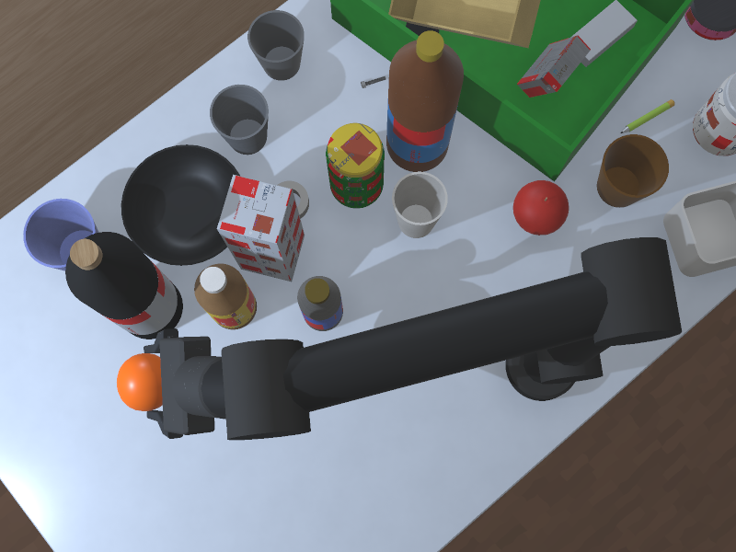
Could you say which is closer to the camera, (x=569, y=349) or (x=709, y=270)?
(x=569, y=349)

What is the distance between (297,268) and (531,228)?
0.321m

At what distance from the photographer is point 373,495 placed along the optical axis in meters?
1.259

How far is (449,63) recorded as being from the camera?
43.29 inches

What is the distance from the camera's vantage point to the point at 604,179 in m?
1.266

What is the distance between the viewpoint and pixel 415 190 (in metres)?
1.293

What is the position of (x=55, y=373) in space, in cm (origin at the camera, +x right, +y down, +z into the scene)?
(-41.9, 13.0, 129.5)

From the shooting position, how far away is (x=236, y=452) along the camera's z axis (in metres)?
1.271

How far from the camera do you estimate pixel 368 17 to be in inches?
51.69

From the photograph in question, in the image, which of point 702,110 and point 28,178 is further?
point 28,178

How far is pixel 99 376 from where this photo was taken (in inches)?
50.93

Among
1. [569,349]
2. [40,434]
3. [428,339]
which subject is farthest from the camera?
[40,434]

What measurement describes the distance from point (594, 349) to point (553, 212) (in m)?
0.365

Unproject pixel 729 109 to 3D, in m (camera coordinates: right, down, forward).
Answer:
(0.465, -0.214, 1.243)

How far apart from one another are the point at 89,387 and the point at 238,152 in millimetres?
381

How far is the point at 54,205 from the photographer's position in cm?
125.3

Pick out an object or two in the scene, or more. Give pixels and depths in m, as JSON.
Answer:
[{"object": "box", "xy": [554, 66], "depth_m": 1.300}]

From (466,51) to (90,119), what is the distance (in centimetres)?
85.4
